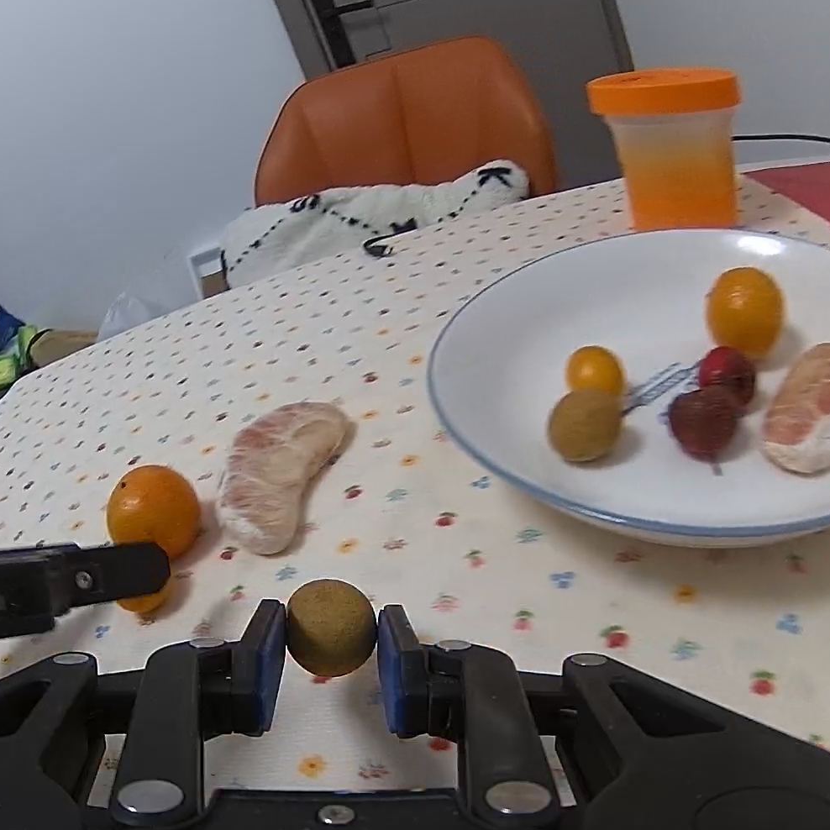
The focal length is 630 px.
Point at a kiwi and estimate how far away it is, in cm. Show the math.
Position in the image: (329, 617)
Edge pixels: (331, 579), (331, 676)
Apparent span = 676 - 579 = 97 px
True span ~ 2.1 cm
Distance = focal length * true span / apparent span = 630 * 2.1 / 97 = 13.6 cm
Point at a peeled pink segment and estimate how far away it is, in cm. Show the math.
Position in the image: (274, 459)
Edge pixels: (231, 446), (307, 486)
Apparent span = sqrt((307 - 231)**2 + (486 - 446)**2) = 86 px
True span ~ 3.9 cm
Distance = focal length * true span / apparent span = 630 * 3.9 / 86 = 28.6 cm
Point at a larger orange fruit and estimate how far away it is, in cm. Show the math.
Position in the image: (152, 504)
Edge pixels: (110, 496), (200, 522)
Apparent span = sqrt((200 - 110)**2 + (522 - 496)**2) = 94 px
True span ~ 4.0 cm
Distance = focal length * true span / apparent span = 630 * 4.0 / 94 = 26.8 cm
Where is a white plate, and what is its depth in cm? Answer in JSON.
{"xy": [633, 296], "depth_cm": 26.9}
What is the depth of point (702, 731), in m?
0.066
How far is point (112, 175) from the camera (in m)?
1.598
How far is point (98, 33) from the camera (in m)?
1.345
